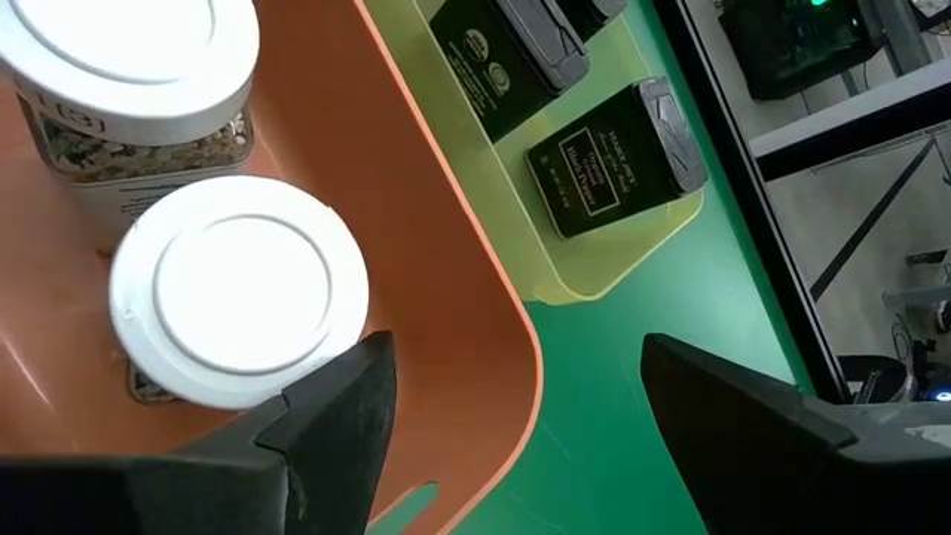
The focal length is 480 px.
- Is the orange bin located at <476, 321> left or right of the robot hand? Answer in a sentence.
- Compared with the jaws, the orange bin located at <476, 321> is off to the left.
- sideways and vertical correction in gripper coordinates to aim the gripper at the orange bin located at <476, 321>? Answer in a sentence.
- To center the orange bin located at <476, 321> on the tool axis, the gripper moves 1.3 cm left and 2.4 cm down.
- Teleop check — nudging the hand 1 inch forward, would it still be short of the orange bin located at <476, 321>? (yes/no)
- yes
